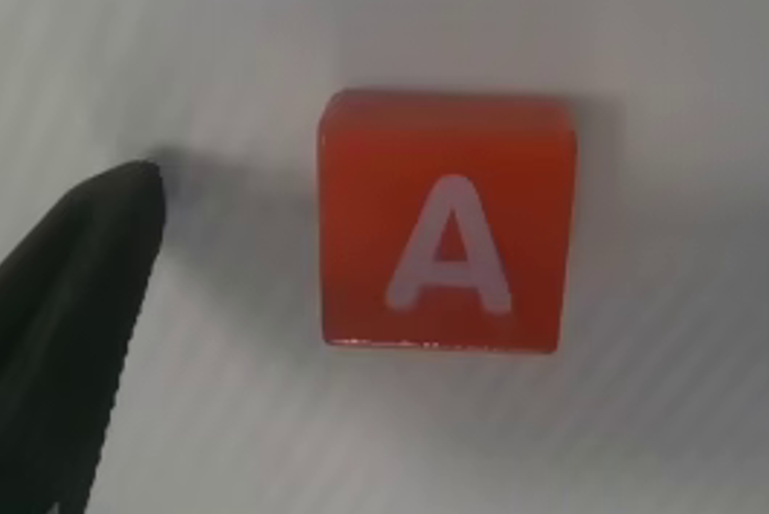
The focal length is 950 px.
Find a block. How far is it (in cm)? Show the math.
Location: (445, 164)
Endpoints: (440, 348), (450, 95)
Size in pixels = sqrt((450 - 440)^2 + (348 - 95)^2) = 253 px
Real size ≈ 3.2 cm
Distance = focal length * real size / size in pixels = 950 * 3.2 / 253 = 12.0 cm
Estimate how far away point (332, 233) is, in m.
0.114
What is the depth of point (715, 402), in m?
0.141
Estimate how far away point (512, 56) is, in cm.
12.1
